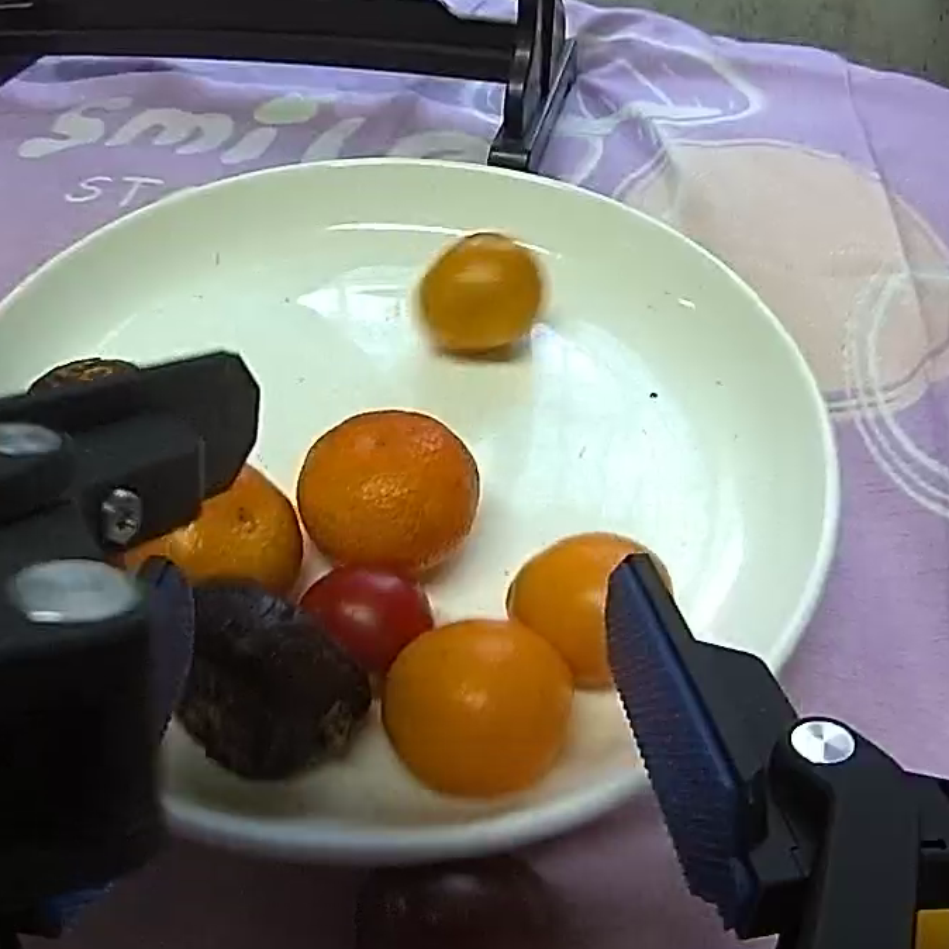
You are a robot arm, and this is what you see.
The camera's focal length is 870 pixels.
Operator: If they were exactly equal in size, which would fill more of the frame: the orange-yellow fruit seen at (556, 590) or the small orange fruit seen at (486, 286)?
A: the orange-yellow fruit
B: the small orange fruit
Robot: A
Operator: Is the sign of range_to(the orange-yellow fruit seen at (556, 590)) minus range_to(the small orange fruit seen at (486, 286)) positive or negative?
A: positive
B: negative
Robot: B
